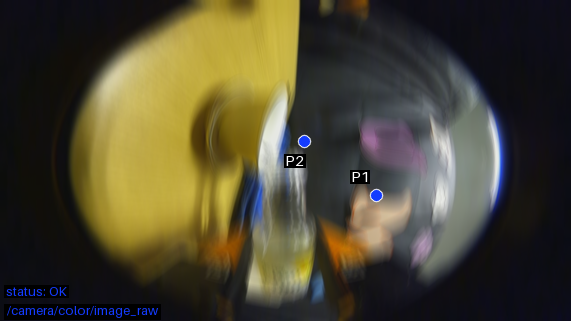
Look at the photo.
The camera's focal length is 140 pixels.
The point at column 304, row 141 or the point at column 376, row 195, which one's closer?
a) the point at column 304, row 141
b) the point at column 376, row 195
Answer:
b
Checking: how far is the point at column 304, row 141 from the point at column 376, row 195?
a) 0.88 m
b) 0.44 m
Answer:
b
